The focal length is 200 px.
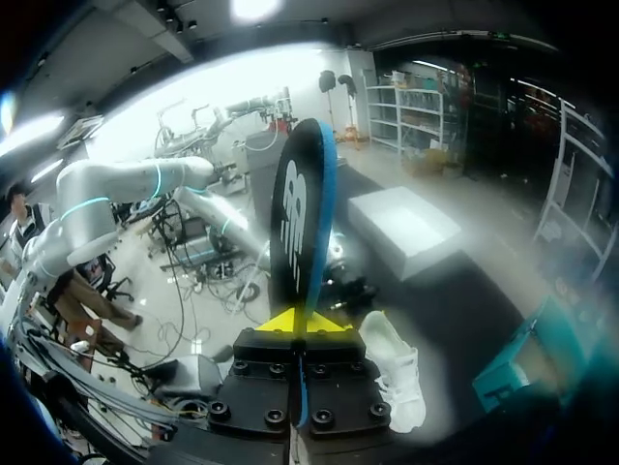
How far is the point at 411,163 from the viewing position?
8.988 feet

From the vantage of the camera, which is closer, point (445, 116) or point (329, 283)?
point (329, 283)

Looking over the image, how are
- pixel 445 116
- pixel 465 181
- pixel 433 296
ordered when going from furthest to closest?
1. pixel 465 181
2. pixel 445 116
3. pixel 433 296

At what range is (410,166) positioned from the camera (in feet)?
9.179

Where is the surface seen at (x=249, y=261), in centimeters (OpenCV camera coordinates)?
(-51.9, 25.0, 189.7)

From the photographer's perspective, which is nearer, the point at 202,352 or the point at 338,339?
the point at 338,339

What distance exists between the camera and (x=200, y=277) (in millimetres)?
1767

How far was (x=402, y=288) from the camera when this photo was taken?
0.543 m

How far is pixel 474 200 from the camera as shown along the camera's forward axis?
2.109 m

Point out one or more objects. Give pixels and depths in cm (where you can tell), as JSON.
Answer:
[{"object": "insole", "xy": [298, 224]}, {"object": "shoe", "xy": [395, 373], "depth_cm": 29.8}]

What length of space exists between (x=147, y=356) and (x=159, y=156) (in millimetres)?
1706

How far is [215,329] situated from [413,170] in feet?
10.654

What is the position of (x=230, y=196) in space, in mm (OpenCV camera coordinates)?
(-1194, -633, 3175)

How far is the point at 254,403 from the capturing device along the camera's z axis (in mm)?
49

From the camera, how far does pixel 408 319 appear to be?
18.14 inches

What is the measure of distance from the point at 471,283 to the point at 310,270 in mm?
680

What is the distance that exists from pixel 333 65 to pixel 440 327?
5161 millimetres

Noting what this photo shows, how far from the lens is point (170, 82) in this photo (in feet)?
8.650
